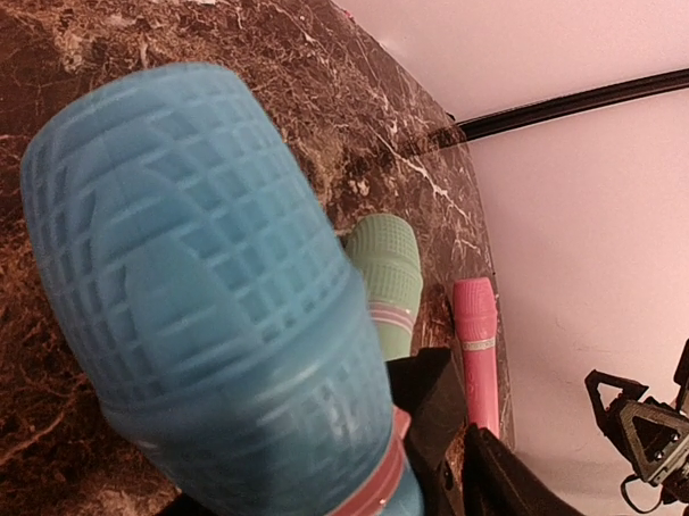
[request] A time-of-flight sensor at the camera times light round trips. Which gives the longer round trip: the mint-green microphone at (382, 249) or the pink microphone at (473, 297)?
[reply] the pink microphone
[request] With columns numbered from the left edge, is the column shift that would bring the pink microphone at (473, 297) to the centre negative or positive?
[reply] negative
